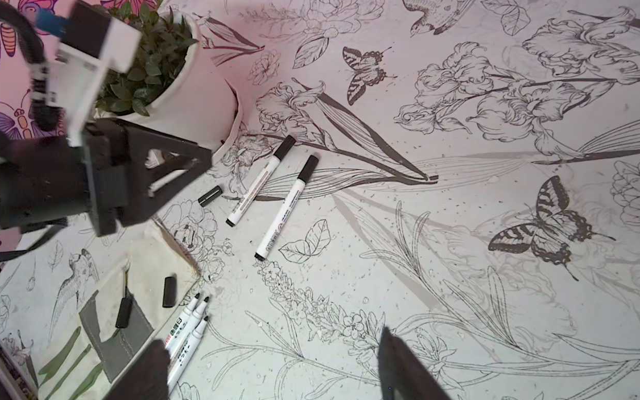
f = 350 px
Weighing the point at (470, 85) against the point at (485, 245) for camera distance, the nearer is the point at (485, 245).
When the point at (507, 140) and the point at (111, 290) are compared by distance to the camera, the closer is the point at (507, 140).
The pot at (194, 96) is at a depth of 41 cm.
Measured from the camera, the point at (278, 384) is 38 cm away.
From the camera, the point at (386, 53) is more distant than the point at (246, 374) by 8 cm.
The real-world distance between the point at (386, 53) and the pot at (194, 96) is approximately 26 cm.
